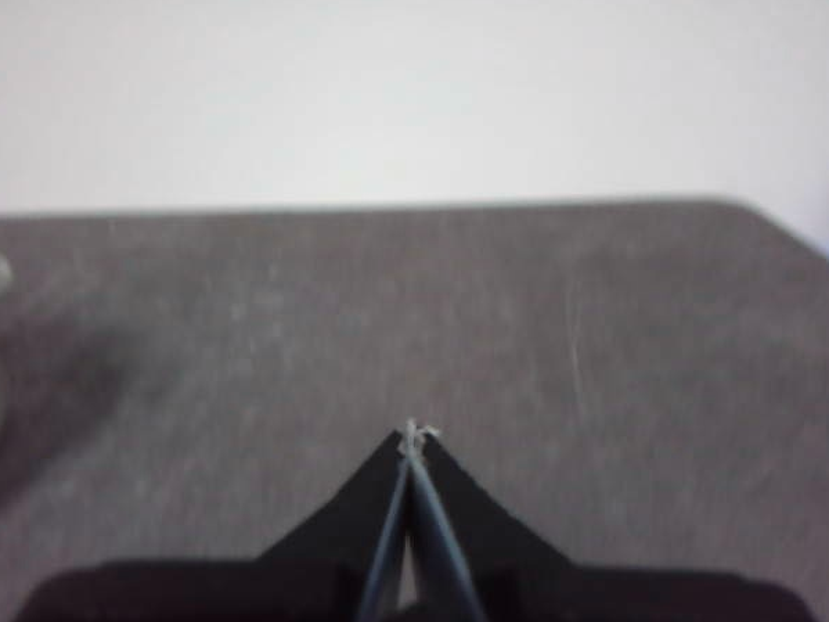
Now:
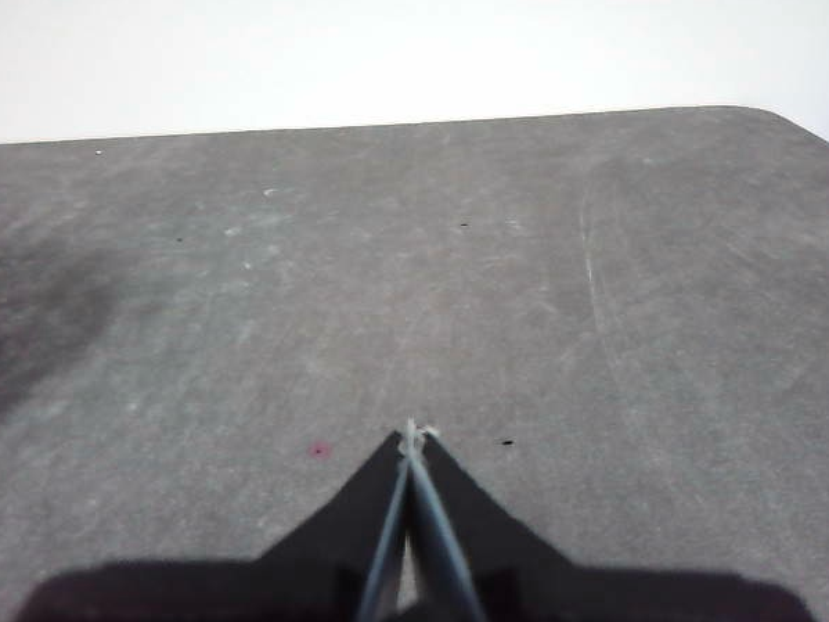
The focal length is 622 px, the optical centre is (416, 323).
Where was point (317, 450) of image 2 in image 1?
hidden
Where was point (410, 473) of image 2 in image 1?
on the gripper
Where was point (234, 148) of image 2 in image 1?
[242, 226]
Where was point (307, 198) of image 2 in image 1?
[311, 279]
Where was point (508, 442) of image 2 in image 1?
hidden
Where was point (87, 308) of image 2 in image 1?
[100, 385]
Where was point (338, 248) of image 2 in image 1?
[338, 330]
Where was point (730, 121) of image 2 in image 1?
[708, 213]
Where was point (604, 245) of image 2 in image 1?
[588, 335]
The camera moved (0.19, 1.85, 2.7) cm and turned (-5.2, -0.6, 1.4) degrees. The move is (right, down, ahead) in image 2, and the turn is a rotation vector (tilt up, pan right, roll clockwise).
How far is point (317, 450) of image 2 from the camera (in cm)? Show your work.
Match in image 1: hidden, so can't triangulate
Depth ~ 29.2 cm
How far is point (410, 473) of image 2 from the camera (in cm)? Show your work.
Match in image 1: it moves with the camera, so can't triangulate
Depth ~ 11.0 cm
